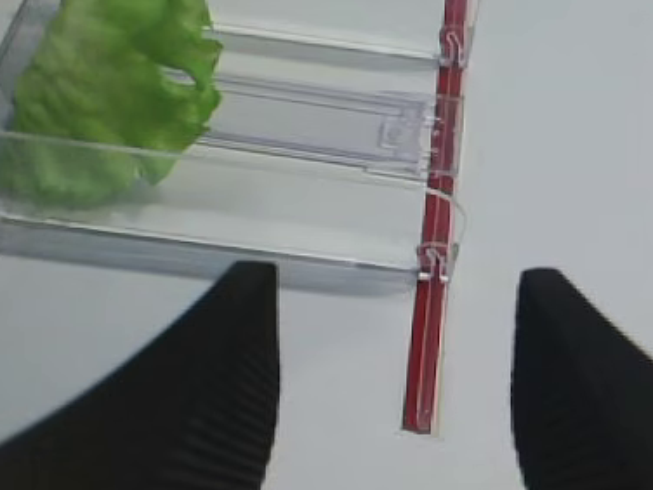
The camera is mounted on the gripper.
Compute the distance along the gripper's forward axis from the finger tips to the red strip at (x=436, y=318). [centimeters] 15
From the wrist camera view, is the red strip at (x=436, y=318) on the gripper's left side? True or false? false
